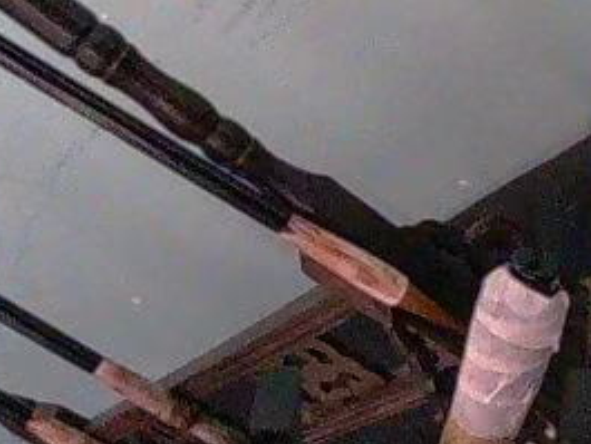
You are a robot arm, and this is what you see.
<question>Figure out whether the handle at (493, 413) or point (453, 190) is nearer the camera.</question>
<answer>The handle at (493, 413)</answer>
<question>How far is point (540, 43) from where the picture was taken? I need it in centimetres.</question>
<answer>Roughly 37.8 centimetres</answer>
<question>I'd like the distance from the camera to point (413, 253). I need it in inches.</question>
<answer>Roughly 10.0 inches</answer>
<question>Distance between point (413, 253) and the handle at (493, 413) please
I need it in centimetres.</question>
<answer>Roughly 9.7 centimetres</answer>
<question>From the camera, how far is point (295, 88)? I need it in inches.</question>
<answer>Roughly 17.6 inches</answer>
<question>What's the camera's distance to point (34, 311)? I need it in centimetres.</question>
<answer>Roughly 71.9 centimetres</answer>
